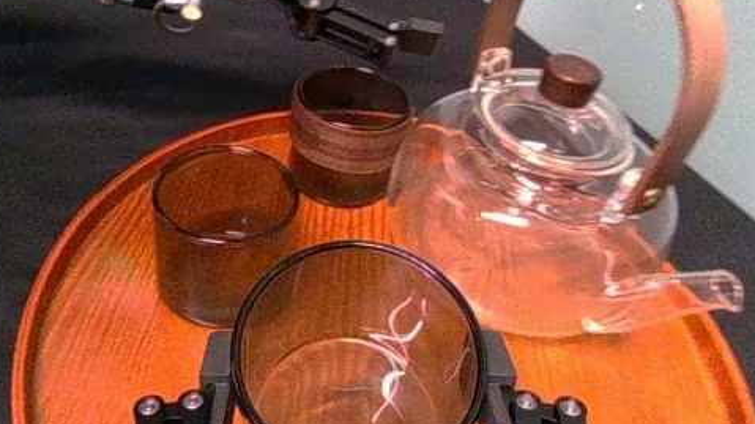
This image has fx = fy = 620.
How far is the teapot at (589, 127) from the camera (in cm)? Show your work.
Physical size ~ 14.2 cm
Edges: (404, 140), (708, 119)
Apparent size = sqrt((708 - 404)**2 + (140 - 119)**2) = 305 px
Distance = focal length * physical size / apparent size = 620 * 14.2 / 305 = 28.9 cm
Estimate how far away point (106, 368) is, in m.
0.266
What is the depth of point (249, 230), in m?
0.339
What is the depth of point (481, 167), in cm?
29.4
